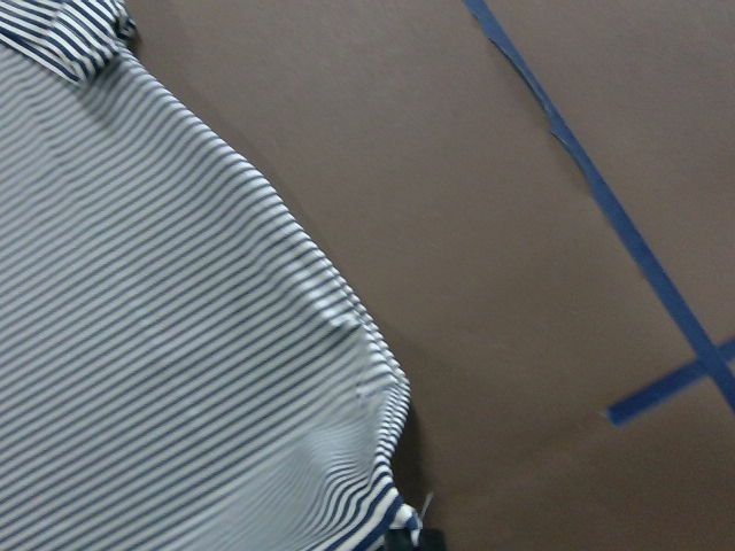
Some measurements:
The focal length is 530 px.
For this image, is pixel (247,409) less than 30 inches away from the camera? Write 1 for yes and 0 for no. 1
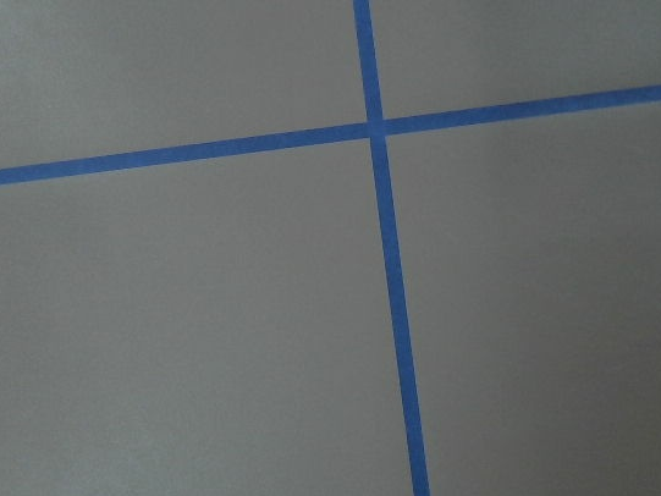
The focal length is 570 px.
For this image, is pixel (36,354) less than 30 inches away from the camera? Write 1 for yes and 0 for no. 1
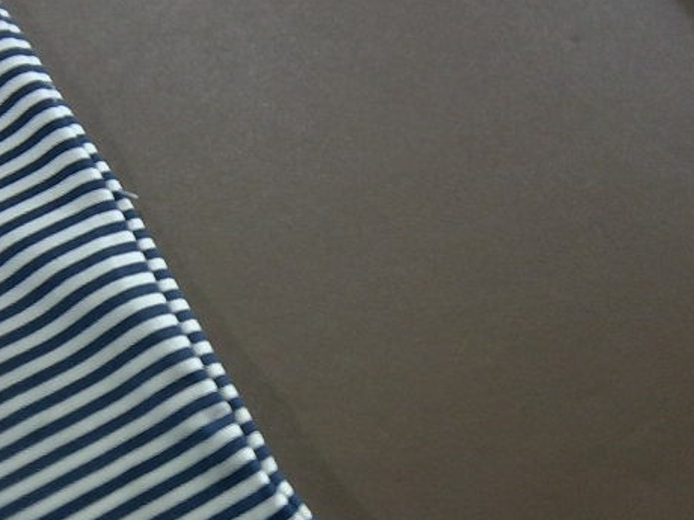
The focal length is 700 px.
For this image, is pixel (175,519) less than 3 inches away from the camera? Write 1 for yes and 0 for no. 0
